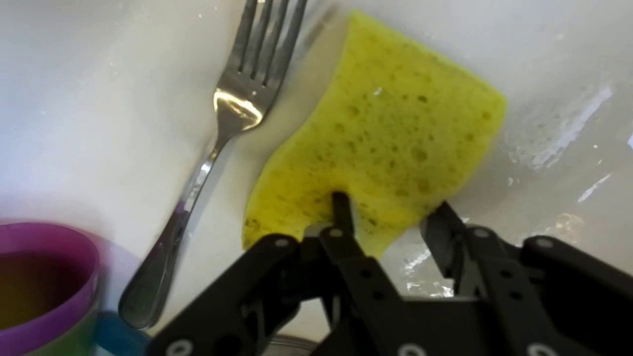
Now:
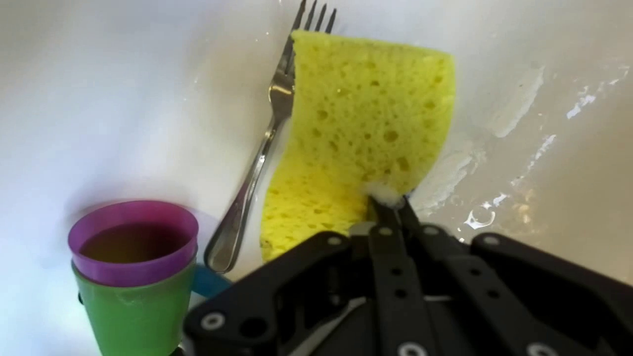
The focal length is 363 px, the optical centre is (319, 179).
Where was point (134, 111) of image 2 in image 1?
[31, 102]
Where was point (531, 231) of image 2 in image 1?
hidden
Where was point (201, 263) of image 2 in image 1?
[113, 312]
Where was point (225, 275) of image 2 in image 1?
[147, 330]
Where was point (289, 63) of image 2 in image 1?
[244, 55]
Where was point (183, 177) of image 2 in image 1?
[95, 197]
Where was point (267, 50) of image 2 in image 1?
[215, 34]
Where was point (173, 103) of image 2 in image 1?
[83, 96]
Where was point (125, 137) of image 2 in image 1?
[19, 136]
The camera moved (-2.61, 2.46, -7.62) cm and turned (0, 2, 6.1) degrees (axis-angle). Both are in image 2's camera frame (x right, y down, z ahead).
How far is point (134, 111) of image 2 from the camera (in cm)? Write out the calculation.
Same point in image 1: (31, 102)
Lens distortion: small
Without the rotation = (31, 102) rotated by (0, -2, -6.1) degrees = (3, 132)
Shift in x = 3 - 134 = -131 px
Pixels from centre = 3 - 319 = -316 px
Depth = (focal length * move right - pixels from centre * move ahead) / shift = (363 * (-2.61) - (-316) * (-7.62)) / (-131) = (-947.43 - 2407.92) / (-131) = -3355.35 / (-131) = 25.6 cm
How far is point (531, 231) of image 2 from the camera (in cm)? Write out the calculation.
Same point in image 1: hidden, so can't triangulate
Depth by eye ≈ 26.5 cm
